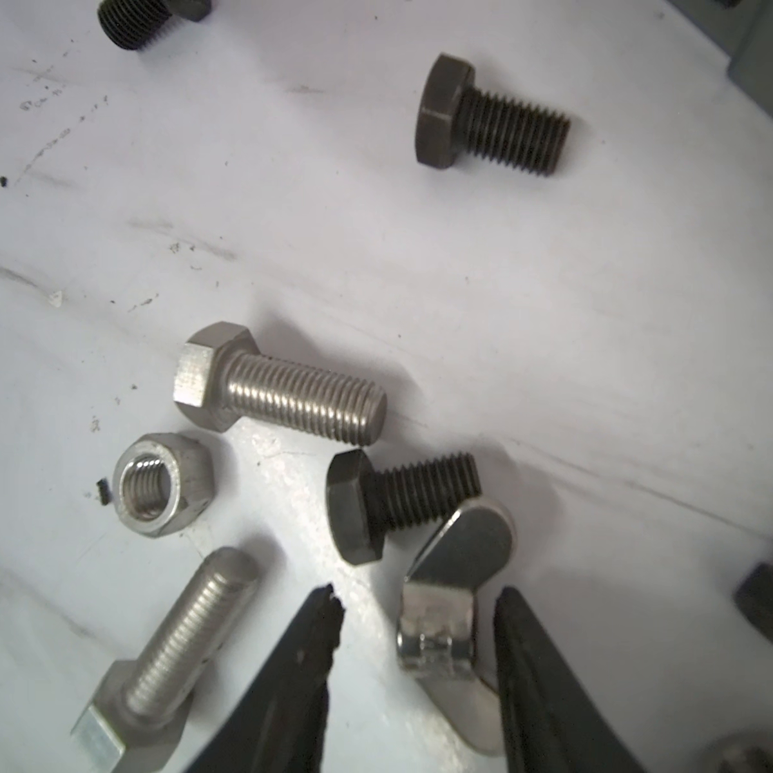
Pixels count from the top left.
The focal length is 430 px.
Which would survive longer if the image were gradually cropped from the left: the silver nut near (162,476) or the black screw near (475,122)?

The black screw.

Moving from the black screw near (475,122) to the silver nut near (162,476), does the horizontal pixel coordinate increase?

No.

